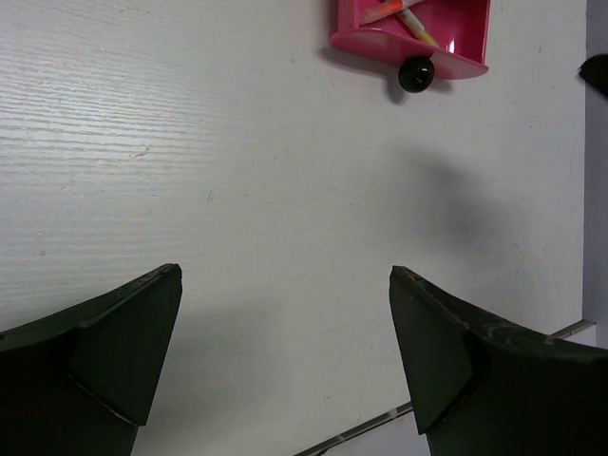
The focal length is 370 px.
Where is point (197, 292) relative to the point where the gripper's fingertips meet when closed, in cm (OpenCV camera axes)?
(-5.9, 2.2, 9.1)

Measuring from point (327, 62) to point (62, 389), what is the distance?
0.285 m

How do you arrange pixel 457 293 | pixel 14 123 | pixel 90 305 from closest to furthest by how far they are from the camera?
1. pixel 90 305
2. pixel 14 123
3. pixel 457 293

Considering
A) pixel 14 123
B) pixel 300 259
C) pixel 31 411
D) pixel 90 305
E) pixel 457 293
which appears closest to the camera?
pixel 31 411

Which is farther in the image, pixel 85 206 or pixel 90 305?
pixel 85 206

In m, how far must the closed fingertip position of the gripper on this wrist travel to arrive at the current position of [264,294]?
0.124

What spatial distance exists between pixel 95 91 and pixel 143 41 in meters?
0.043

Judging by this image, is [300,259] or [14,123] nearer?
[14,123]

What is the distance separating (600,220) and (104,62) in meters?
0.745

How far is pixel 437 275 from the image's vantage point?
38.5 centimetres

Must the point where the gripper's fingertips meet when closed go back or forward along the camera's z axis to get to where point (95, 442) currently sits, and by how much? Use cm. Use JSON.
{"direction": "back", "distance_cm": 6.0}

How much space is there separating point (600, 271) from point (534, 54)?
386 millimetres

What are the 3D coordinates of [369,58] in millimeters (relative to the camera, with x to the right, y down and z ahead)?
(62, -150, 321)

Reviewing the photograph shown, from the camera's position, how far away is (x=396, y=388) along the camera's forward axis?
35.5cm

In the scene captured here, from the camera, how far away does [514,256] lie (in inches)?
18.81

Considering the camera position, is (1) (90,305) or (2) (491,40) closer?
(1) (90,305)

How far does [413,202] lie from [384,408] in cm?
19.7

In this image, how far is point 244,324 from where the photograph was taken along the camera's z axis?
0.855 feet

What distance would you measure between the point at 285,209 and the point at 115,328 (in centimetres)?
18.8

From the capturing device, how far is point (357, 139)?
0.316 m

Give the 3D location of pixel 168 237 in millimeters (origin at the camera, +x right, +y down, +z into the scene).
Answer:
(-79, 3, 229)

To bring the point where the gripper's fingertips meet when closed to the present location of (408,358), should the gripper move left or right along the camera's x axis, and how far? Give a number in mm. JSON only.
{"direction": "right", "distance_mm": 42}

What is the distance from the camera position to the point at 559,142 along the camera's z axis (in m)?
0.546

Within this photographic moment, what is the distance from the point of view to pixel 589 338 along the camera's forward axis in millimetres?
634

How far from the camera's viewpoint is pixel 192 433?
0.242 meters

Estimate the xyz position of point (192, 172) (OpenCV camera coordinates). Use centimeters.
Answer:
(-6.6, -3.8, 23.6)

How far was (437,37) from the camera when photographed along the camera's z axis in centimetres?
36.1
